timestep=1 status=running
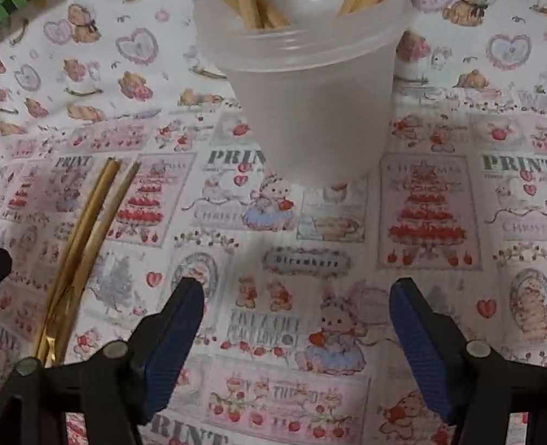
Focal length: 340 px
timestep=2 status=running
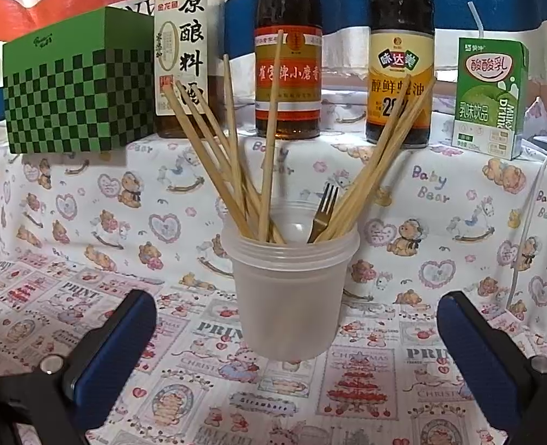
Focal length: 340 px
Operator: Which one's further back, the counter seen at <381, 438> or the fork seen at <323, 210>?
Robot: the fork
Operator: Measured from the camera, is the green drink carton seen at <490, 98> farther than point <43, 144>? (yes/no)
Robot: no
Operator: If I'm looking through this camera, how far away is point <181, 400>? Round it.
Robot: 8 in
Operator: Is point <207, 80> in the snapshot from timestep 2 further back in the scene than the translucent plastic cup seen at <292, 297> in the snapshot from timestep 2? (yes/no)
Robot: yes
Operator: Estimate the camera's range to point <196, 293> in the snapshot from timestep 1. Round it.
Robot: 4 in
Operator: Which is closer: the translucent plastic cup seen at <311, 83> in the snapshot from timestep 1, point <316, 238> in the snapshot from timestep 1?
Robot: the translucent plastic cup seen at <311, 83> in the snapshot from timestep 1
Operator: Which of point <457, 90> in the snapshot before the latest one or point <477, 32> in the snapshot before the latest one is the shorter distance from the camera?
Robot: point <477, 32> in the snapshot before the latest one
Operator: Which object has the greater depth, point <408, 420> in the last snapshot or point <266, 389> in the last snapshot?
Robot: point <266, 389> in the last snapshot
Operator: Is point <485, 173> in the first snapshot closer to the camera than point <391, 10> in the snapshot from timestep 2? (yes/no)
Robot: yes
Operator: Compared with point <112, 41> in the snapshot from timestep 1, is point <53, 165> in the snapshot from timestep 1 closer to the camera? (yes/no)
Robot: no
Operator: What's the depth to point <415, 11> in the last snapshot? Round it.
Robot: 8 in
